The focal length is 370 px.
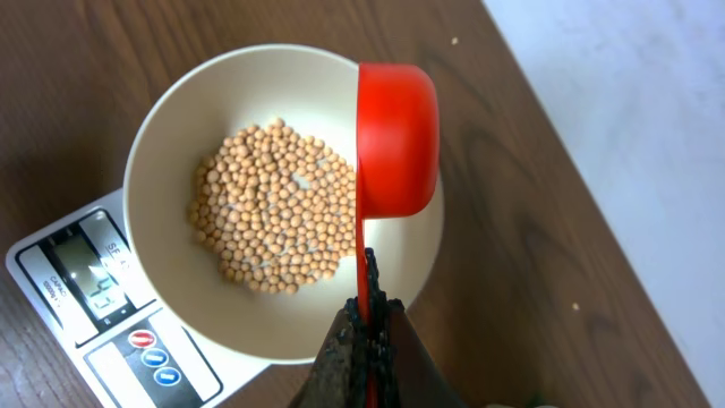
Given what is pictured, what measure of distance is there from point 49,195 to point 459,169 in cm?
32.5

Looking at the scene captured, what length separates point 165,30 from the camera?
277 millimetres

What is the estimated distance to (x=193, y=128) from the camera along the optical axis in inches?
8.16

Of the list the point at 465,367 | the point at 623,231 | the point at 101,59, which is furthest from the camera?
the point at 623,231

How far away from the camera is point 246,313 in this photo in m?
0.22

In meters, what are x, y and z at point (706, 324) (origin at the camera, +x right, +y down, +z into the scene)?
(0.365, 0.129, 0.384)

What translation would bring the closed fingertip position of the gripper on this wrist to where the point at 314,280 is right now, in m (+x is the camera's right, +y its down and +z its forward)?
(-0.030, 0.019, 0.157)

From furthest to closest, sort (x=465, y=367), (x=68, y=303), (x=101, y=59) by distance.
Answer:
(x=465, y=367) > (x=101, y=59) > (x=68, y=303)

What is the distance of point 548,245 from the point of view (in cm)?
38.6

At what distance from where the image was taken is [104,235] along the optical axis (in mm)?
232

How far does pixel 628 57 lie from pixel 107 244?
1.408 ft

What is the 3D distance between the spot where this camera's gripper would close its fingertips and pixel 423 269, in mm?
126

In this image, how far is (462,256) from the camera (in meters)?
0.35

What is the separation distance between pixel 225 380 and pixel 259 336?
2.98 inches

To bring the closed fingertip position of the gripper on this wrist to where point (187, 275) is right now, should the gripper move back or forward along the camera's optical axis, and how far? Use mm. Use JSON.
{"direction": "forward", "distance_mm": 110}

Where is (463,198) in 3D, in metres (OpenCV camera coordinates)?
(0.101, -0.003, 0.355)

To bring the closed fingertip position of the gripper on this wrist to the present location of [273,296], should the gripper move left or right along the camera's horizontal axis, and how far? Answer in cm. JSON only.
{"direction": "left", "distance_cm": 5.6}

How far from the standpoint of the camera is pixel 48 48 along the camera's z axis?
249 mm

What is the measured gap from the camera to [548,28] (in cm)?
35.6

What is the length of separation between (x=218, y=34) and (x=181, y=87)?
0.14m

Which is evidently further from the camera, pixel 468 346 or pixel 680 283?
pixel 680 283

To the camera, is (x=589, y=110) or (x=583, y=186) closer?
(x=589, y=110)

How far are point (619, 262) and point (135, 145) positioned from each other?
48.6cm

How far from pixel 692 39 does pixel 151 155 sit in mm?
381

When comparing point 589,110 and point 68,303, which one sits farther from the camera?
point 589,110

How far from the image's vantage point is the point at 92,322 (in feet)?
0.75

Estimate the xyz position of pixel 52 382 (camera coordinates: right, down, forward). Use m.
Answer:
(-0.193, 0.114, 0.229)
